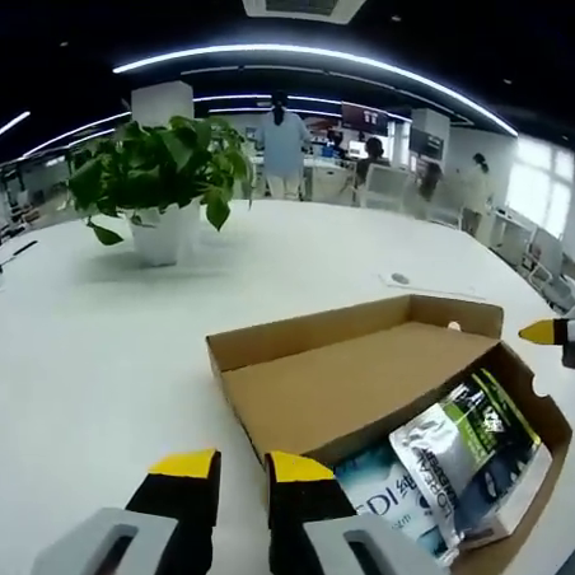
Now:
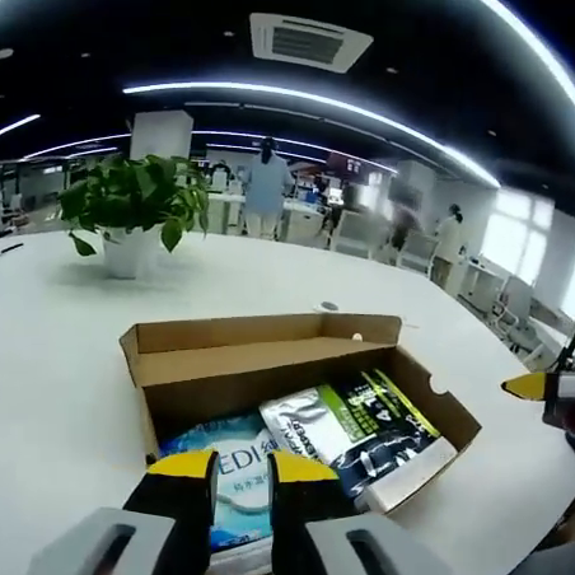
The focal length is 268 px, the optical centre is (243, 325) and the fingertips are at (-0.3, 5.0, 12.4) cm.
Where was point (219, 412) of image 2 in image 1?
[347, 450]
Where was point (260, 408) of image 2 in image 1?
[390, 440]
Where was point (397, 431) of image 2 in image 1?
[510, 444]
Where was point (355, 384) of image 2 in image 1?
[471, 393]
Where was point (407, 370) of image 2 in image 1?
[513, 370]
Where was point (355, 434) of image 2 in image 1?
[479, 454]
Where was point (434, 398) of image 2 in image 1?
[536, 402]
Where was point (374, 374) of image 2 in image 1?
[484, 376]
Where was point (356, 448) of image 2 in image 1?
[481, 470]
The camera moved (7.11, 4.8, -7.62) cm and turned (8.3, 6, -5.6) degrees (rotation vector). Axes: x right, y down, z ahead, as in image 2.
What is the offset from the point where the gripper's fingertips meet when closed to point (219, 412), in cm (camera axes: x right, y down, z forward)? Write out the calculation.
Same point in image 1: (347, 450)
Lens distortion: too large to triangulate
Estimated depth ~ 23.6 cm
Right of the camera ~ -2.2 cm
Down from the camera ~ 8.0 cm
From the fingertips = (right, down, depth) - fingertips = (-2.2, 8.0, 23.6) - (-0.3, 5.0, 12.4) = (-1.9, 3.0, 11.2) cm
Between the fingers? no
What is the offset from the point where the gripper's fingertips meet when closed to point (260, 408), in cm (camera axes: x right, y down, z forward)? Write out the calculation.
Same point in image 1: (390, 440)
Lens distortion: too large to triangulate
Estimated depth ~ 24.4 cm
Right of the camera ~ 1.6 cm
Down from the camera ~ 7.9 cm
From the fingertips = (right, down, depth) - fingertips = (1.6, 7.9, 24.4) - (-0.3, 5.0, 12.4) = (1.9, 2.9, 12.0) cm
Between the fingers? no
